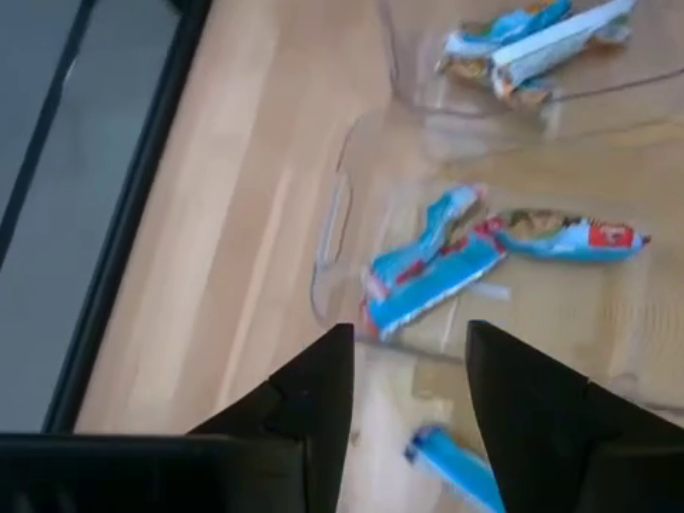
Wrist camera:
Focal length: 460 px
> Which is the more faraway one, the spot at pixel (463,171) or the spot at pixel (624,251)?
spot at pixel (463,171)
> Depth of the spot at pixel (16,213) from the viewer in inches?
69.5
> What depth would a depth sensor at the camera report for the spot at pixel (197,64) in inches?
21.1
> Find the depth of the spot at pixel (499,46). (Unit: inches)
15.7
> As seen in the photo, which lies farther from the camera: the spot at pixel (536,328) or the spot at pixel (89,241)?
spot at pixel (89,241)
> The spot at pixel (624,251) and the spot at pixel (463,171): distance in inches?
5.9
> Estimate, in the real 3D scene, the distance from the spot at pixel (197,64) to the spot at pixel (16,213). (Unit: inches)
64.1
